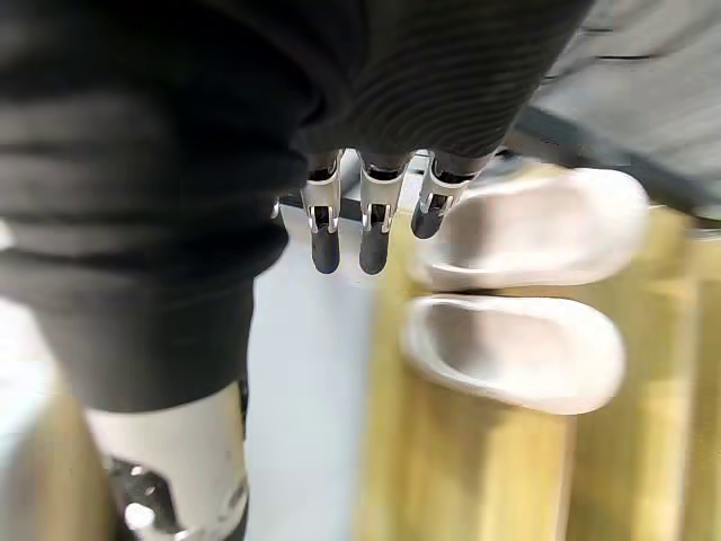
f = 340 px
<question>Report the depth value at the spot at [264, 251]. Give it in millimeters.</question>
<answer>59 millimeters</answer>
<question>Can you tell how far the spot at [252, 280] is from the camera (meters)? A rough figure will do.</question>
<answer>0.06 meters</answer>
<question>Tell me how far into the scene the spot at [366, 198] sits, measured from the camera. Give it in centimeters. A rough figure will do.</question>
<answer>14 centimeters</answer>
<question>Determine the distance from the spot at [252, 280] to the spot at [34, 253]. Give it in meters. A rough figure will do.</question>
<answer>0.03 meters</answer>
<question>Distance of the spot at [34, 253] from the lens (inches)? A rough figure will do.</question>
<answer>2 inches</answer>
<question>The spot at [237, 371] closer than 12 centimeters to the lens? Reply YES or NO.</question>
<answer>YES</answer>
